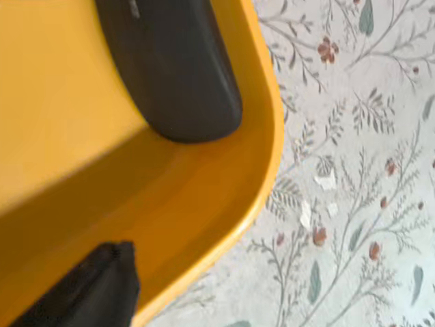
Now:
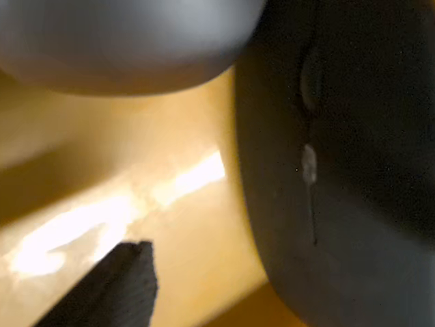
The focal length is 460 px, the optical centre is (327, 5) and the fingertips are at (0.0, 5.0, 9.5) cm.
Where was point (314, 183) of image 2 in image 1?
[139, 17]
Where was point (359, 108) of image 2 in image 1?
out of view
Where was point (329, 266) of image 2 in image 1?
[160, 59]
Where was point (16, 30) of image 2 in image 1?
out of view
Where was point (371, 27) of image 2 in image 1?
out of view
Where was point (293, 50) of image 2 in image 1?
out of view
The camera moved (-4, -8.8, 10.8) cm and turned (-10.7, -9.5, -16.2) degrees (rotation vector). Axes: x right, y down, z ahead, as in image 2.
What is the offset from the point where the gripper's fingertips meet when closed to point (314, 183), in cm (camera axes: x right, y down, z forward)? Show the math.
Same point in image 1: (139, 17)
Lens distortion: small
Corrected for the turn = (139, 17) rotated by (10.7, 9.5, 16.2) degrees = (235, -108)
Disparity in y = -108 - 183 = -291 px
Pixels from centre = -108 - 5 = -113 px
Depth = (focal length * move down - pixels from centre * move ahead) / disparity = (460 * (-8.8) - (-113) * 10.8) / (-291) = (-4048 - (-1220.4)) / (-291) = -2827.6 / (-291) = 9.7 cm
Right of the camera ~ -0.3 cm
Down from the camera ~ 3.5 cm
From the fingertips = (right, down, depth) - fingertips = (-0.3, 3.5, 9.7) - (0.0, 5.0, 9.5) = (-0.3, -1.5, 0.2) cm
Between the fingers? maybe
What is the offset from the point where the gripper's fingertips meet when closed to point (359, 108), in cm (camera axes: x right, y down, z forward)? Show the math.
Same point in image 1: out of view, so can't triangulate
Estimated depth ~ 9.8 cm
Right of the camera = (x - centre x) * depth / focal length = (359 - 327) * 9.8 / 460 = 0.7 cm
Down from the camera = (y - centre y) * depth / focal length = (108 - 5) * 9.8 / 460 = 2.2 cm
From the fingertips = (right, down, depth) - fingertips = (0.7, 2.2, 9.8) - (0.0, 5.0, 9.5) = (0.7, -2.8, 0.3) cm
Between the fingers? no
